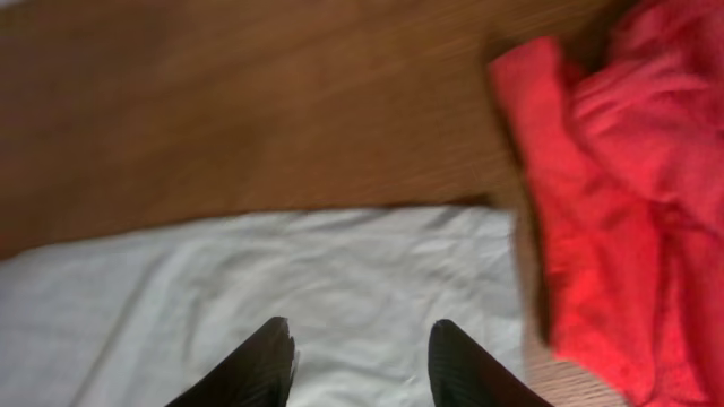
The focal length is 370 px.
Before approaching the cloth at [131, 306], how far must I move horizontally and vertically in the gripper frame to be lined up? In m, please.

It's 0.16 m to the left and 0.10 m down in the gripper's frame.

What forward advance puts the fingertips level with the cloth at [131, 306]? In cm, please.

Roughly 13 cm.

